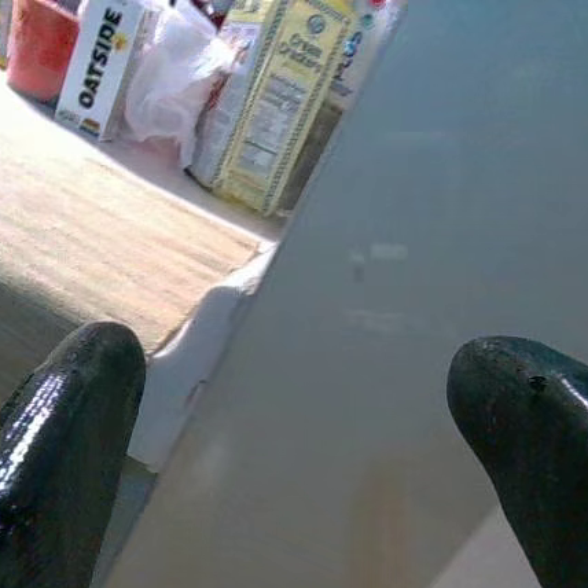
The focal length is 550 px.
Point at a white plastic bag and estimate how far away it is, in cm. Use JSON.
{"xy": [176, 74], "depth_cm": 47.2}
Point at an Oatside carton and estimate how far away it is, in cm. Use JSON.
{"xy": [114, 26], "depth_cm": 46.2}
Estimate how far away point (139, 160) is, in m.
0.502
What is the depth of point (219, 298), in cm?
16.9
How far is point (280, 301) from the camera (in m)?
0.165
